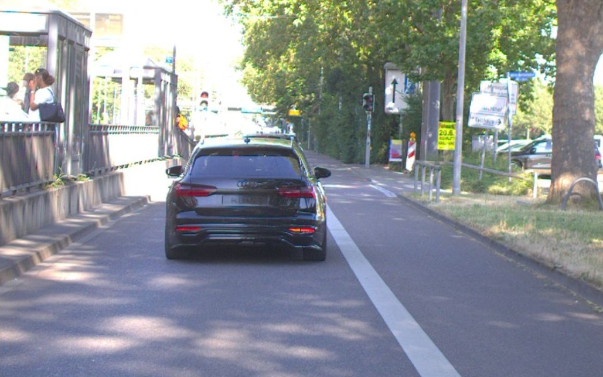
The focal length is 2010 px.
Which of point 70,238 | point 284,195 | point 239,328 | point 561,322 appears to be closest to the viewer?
point 239,328

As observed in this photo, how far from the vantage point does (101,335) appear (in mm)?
14491

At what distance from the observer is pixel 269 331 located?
15.0m

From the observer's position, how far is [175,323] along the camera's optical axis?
15.5m

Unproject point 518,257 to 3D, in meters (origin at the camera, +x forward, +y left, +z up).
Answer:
(24.30, -2.63, -0.82)

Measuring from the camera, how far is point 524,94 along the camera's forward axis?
5846 cm

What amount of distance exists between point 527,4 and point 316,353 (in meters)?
49.1

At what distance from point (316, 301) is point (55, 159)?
35.4 ft

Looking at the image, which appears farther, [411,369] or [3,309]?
[3,309]

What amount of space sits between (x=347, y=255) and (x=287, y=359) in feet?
35.2

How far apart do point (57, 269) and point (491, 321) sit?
6342mm

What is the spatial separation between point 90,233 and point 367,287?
8.51m

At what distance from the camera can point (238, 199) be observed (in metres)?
22.1

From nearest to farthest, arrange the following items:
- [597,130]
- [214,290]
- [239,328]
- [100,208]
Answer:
[239,328]
[214,290]
[100,208]
[597,130]

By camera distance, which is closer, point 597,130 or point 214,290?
point 214,290

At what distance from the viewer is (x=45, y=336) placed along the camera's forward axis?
14.3 meters

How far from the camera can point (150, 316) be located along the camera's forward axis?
1620cm

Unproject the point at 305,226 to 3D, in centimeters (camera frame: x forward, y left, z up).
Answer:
(2185, -4, -41)

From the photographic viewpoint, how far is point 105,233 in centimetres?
2806

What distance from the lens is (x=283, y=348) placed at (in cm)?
1379

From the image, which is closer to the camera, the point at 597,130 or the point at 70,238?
the point at 70,238

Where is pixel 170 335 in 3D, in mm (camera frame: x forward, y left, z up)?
(14550, 949, -1055)

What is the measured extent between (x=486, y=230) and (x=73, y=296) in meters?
12.4
